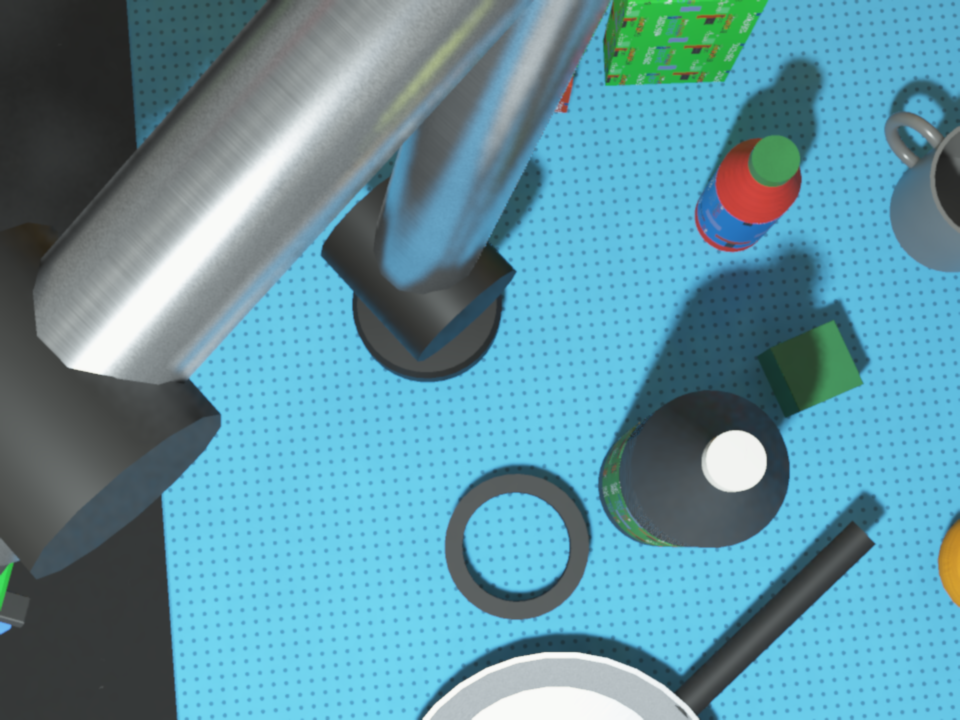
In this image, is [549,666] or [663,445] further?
[549,666]

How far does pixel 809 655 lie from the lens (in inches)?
40.29

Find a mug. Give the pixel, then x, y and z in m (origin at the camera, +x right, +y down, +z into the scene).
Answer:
[919,198], at (0.301, -0.111, 0.993)

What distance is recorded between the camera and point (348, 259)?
33.48 inches

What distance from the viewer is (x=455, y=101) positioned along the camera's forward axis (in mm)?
622

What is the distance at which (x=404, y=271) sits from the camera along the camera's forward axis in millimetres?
811

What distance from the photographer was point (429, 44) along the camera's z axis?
0.438 m

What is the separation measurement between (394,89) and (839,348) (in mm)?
628

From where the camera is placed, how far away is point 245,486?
1037 millimetres

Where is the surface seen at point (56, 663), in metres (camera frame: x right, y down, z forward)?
(-0.484, 0.347, 1.658)

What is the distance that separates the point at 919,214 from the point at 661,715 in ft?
1.273

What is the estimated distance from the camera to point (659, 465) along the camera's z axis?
2.574 feet

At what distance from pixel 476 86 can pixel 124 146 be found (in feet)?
3.999

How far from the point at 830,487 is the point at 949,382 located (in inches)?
4.58

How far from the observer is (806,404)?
3.269 ft

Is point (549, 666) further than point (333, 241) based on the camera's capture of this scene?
Yes

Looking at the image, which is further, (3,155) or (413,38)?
(3,155)

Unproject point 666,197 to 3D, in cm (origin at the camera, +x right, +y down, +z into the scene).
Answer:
(13.7, -11.9, 106.4)
